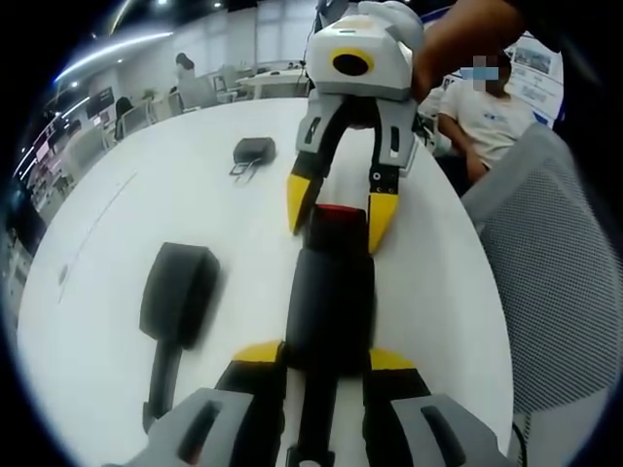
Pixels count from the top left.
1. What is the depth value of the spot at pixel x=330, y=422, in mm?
85mm, roughly.
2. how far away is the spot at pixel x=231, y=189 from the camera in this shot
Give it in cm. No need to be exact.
It's 22cm away.
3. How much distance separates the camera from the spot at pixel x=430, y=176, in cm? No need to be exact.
27cm.
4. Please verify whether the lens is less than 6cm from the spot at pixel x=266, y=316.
Nope
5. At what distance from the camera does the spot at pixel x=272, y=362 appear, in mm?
Its depth is about 83mm.
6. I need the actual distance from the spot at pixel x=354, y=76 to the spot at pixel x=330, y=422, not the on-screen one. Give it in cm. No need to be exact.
Just about 24cm.
